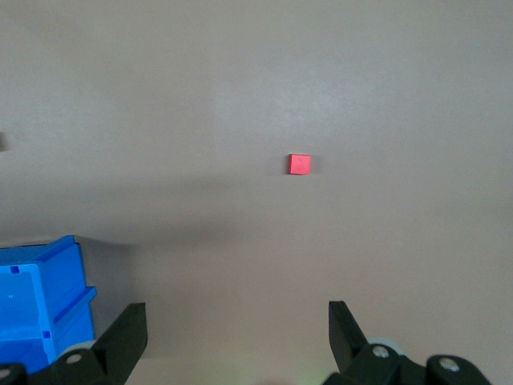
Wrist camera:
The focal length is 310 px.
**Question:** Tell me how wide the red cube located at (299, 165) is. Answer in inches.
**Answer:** Around 1.7 in, I'd say.

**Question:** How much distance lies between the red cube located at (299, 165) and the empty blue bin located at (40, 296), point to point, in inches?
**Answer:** Just about 19.1 in.

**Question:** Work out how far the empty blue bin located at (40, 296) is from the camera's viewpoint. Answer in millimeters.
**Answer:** I'd say 488 mm.

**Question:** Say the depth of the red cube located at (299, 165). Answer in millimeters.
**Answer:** 582 mm or so.

